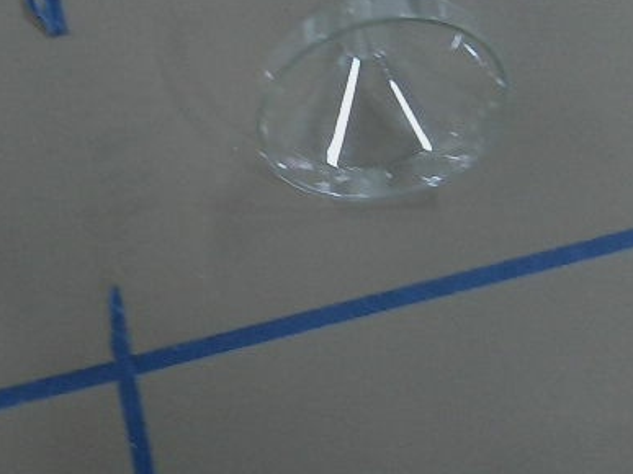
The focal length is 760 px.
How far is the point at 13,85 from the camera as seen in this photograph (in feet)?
1.245

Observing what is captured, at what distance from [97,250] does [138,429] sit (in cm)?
8.9

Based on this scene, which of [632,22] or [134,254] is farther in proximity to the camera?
[632,22]

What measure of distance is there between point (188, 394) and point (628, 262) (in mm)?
234

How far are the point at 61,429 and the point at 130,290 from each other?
73 millimetres

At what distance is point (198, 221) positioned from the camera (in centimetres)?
38.1

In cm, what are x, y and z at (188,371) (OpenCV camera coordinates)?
(-6.3, 6.6, 37.3)

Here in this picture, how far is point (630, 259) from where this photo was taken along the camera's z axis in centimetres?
40.0

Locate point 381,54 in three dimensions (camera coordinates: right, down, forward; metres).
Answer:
(0.035, -0.097, 0.399)

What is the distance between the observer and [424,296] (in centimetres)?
38.8

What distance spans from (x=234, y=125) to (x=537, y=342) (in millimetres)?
189

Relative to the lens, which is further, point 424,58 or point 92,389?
point 424,58

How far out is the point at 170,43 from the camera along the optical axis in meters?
0.390

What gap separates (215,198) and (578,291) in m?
0.191

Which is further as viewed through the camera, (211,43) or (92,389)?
(211,43)

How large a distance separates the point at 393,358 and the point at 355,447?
0.153ft

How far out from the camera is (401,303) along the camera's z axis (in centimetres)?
38.7

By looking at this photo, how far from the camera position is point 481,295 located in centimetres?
39.1

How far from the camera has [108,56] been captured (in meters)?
0.386

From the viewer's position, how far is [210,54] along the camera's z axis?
0.391 m

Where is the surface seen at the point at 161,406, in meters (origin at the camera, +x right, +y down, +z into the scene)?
(-0.076, 0.082, 0.370)
